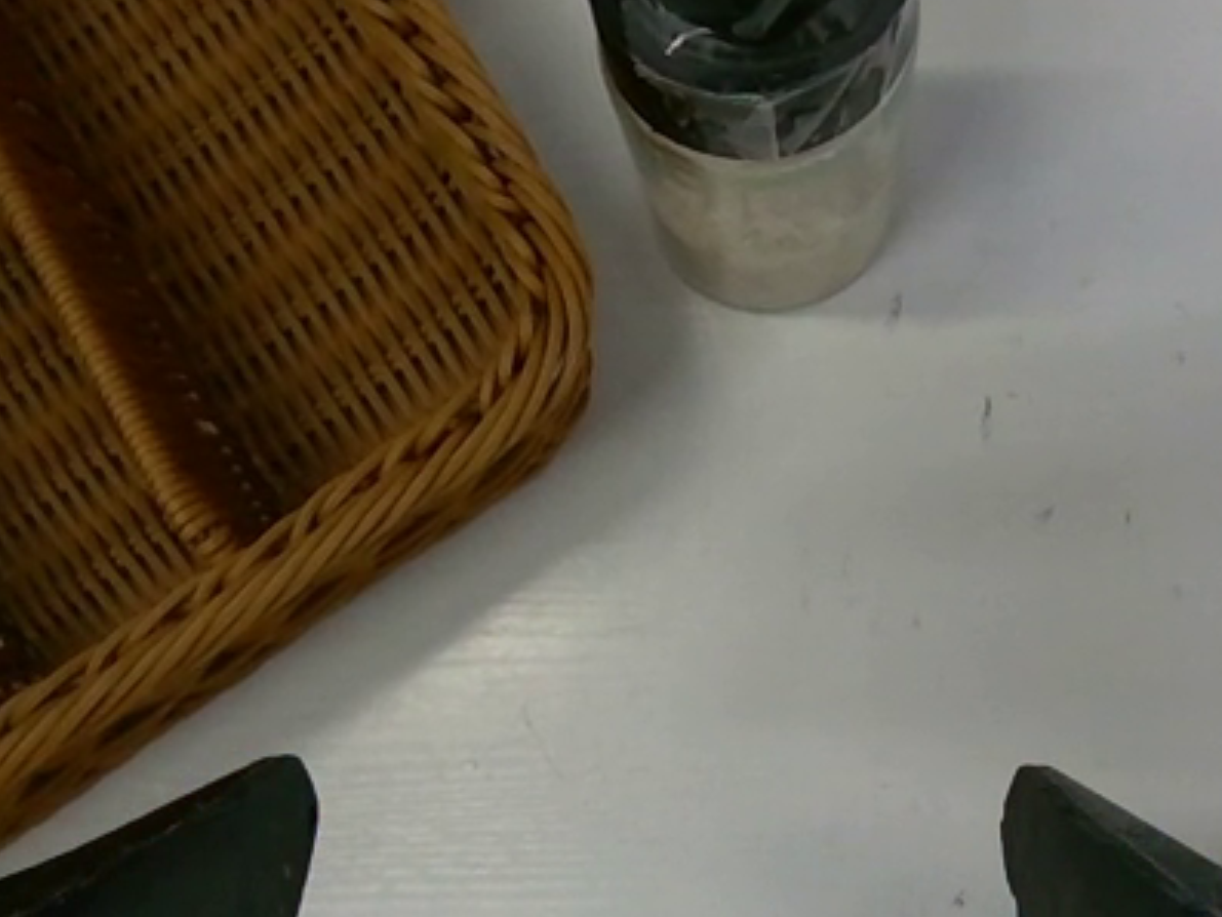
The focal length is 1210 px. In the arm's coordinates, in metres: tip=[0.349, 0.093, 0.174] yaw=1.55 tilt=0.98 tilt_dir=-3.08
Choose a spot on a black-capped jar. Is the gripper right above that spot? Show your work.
Black-capped jar: pixel (764, 93)
Spot straight below the gripper: (765, 776)
Error right in the picture ≈ 0.010 m
Error up in the picture ≈ 0.119 m
Picture right, in the arm's axes = (cos(yaw), sin(yaw)) = (cos(1.55), sin(1.55)) = (0.021, 1.000)
Picture up, in the arm's axes = (-sin(yaw), cos(yaw)) = (-1.000, 0.021)
Move = error right · picture right + error up · picture up = 0.010 · (0.021, 1.000) + 0.119 · (-1.000, 0.021) = (-0.119, 0.012) m
New position = tip + move = (0.349, 0.093) + (-0.119, 0.012) = (0.230, 0.105) m
Length of the move = √((-0.119)² + 0.012²) = 0.120 m
Lined up (within 0.02 m)? 0.120 ≥ 0.02, so no
